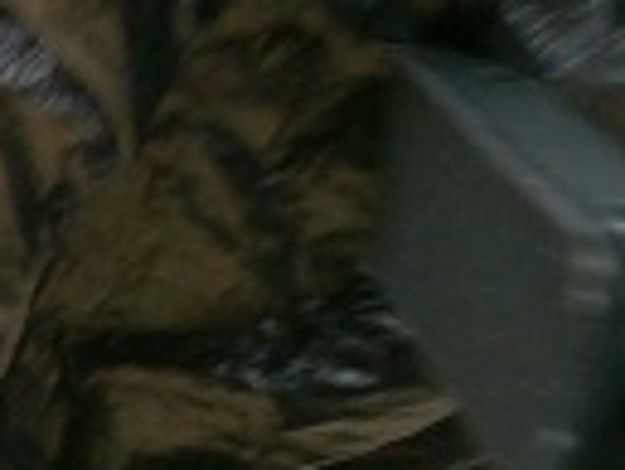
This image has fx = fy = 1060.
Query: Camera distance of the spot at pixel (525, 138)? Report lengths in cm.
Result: 8.4 cm
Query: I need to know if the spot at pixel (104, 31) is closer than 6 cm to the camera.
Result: nope
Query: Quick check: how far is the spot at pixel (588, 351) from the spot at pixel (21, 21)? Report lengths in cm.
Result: 5.4 cm
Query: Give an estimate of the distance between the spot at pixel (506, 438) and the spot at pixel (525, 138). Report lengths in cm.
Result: 2.3 cm
